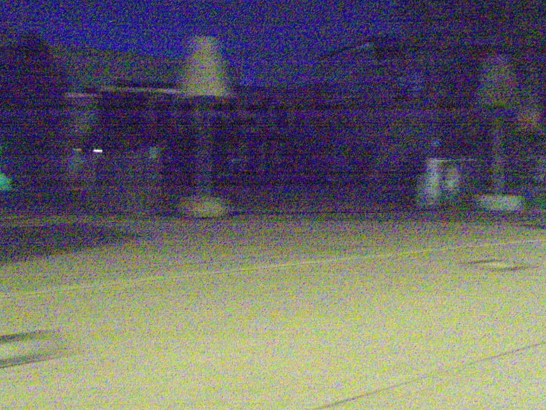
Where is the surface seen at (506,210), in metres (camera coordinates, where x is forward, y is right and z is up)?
(18.17, 7.46, -0.12)

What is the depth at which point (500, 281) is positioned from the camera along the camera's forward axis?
7402mm

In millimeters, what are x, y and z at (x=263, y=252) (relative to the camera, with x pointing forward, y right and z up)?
(8911, -173, -732)

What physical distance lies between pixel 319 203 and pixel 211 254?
13.2 metres

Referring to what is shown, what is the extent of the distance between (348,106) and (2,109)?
3112cm

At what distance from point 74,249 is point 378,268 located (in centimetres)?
496

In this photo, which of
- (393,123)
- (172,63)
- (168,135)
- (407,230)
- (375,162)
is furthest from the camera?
(172,63)

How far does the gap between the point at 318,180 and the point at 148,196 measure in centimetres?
2761

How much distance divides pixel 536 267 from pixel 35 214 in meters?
12.2

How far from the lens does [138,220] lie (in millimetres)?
13779

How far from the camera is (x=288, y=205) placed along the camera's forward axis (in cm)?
2069

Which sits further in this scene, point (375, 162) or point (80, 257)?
point (375, 162)

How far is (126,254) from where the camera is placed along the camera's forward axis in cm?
844

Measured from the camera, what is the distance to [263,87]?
46572 mm

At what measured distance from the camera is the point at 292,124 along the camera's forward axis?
47.1 meters

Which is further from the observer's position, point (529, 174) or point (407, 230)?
point (529, 174)

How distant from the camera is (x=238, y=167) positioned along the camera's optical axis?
45533 millimetres

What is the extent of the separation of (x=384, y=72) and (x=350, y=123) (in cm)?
671

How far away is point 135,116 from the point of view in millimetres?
42394

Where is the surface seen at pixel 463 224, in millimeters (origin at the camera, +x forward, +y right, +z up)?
(14154, 4766, -437)

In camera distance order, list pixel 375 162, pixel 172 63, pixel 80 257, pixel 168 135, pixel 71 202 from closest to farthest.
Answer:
1. pixel 80 257
2. pixel 71 202
3. pixel 375 162
4. pixel 168 135
5. pixel 172 63

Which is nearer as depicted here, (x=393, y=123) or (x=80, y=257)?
(x=80, y=257)

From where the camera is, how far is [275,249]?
30.1ft
